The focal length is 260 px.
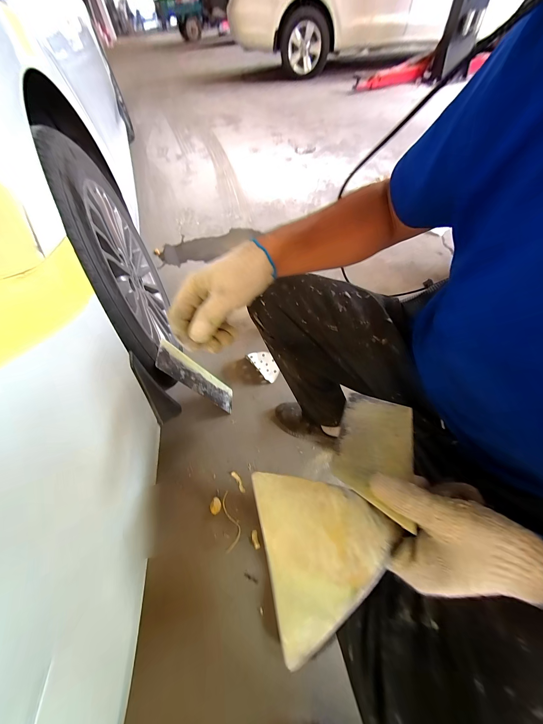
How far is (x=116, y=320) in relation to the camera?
475 millimetres

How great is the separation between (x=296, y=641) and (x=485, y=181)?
0.367m

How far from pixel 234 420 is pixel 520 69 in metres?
0.774

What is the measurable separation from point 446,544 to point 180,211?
1800 millimetres

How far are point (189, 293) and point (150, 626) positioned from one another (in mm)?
708

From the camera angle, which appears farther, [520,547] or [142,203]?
[142,203]

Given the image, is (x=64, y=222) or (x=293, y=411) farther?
(x=293, y=411)

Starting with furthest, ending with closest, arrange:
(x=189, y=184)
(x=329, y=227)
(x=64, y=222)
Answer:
(x=189, y=184) → (x=64, y=222) → (x=329, y=227)

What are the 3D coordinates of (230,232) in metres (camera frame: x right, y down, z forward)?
(-0.220, -0.686, 1.382)

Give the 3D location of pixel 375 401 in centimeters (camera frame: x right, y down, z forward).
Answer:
(12.9, 5.0, 31.8)

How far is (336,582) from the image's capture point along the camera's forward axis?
0.179 m

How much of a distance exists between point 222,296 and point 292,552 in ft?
0.778

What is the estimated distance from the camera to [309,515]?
205mm

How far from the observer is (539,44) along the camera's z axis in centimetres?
16.3

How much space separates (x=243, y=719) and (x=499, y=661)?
0.524 meters

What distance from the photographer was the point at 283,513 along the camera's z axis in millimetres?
201

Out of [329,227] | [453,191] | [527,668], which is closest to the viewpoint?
[527,668]

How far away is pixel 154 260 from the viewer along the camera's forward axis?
131.2 cm

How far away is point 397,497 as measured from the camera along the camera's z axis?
0.207 metres

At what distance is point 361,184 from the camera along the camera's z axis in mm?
1641

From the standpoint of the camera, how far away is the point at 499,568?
7.09 inches

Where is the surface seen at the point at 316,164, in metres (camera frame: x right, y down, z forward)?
(0.306, -1.345, 1.788)

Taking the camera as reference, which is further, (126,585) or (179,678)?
(179,678)
